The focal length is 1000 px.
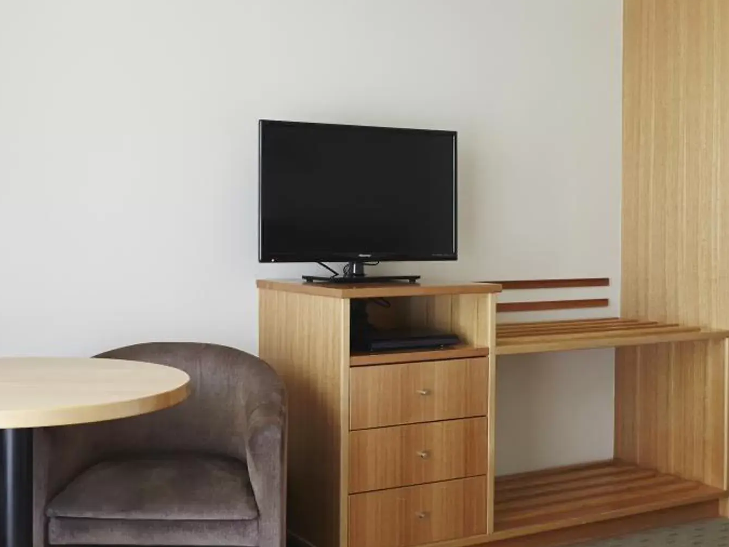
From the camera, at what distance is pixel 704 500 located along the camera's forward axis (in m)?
4.11

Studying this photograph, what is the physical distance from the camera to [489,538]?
3.49 meters

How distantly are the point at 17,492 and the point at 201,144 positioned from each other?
5.10 feet

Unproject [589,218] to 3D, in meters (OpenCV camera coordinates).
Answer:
(0.98, -0.24, 4.49)

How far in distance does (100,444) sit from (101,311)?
1.76ft

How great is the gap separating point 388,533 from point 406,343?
1.99ft

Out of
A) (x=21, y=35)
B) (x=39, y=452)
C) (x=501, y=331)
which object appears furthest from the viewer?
(x=501, y=331)

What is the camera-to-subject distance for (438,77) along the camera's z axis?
13.2ft

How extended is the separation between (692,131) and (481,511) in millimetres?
1866

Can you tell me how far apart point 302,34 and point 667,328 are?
74.3 inches

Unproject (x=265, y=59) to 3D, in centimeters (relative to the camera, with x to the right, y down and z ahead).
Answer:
(-36, -78, 360)

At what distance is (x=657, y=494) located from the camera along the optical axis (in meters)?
4.03

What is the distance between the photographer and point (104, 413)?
2.04 m

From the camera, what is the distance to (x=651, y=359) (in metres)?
4.47

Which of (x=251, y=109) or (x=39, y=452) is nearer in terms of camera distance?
(x=39, y=452)

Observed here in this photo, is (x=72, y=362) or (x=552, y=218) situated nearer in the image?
(x=72, y=362)

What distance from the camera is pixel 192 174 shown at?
345 centimetres

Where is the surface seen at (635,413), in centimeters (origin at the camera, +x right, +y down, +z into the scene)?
(119, 61, 453)

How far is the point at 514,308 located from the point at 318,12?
1.48 m

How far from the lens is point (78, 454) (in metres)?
2.80

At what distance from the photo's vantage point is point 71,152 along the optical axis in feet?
10.6

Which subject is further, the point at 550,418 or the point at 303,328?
the point at 550,418

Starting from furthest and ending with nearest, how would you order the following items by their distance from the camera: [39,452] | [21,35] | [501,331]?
[501,331] → [21,35] → [39,452]
